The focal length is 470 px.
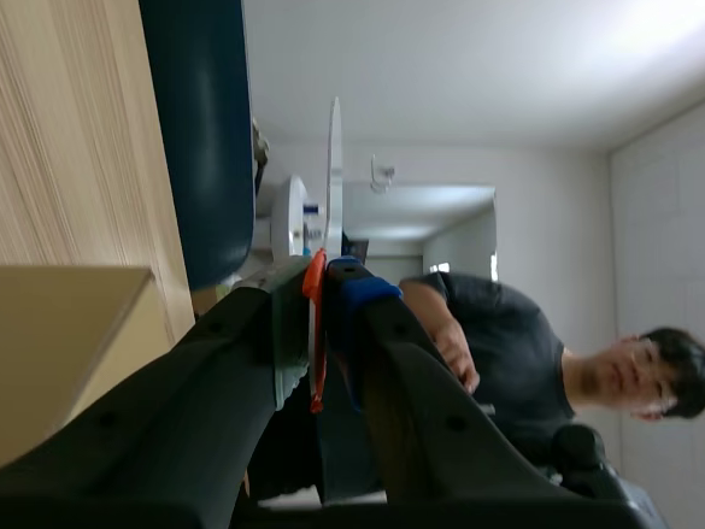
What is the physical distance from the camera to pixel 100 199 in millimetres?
353

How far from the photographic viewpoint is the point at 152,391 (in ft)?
0.228

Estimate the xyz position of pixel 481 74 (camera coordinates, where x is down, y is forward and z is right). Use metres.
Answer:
(-0.751, 1.830, 0.508)

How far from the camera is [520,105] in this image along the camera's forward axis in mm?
2085

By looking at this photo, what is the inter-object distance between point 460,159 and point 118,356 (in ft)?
8.589

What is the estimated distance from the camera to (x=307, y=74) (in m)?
1.884

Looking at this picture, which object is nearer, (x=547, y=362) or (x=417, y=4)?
(x=547, y=362)

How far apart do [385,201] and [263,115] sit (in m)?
0.885

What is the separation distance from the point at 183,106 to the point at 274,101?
1.745 meters

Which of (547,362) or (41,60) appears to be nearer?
(41,60)

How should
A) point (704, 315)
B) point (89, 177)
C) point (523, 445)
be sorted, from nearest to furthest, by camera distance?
1. point (89, 177)
2. point (523, 445)
3. point (704, 315)

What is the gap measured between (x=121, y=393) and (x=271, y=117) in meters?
2.383

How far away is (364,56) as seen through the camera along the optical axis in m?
1.734

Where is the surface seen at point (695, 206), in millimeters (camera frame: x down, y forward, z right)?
(-253, 1983, 1498)

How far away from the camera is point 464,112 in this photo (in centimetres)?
217.8

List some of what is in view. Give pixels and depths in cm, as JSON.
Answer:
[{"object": "chair", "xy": [198, 121], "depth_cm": 52.1}]

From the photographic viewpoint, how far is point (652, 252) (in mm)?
2263

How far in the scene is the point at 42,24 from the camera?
0.923 ft
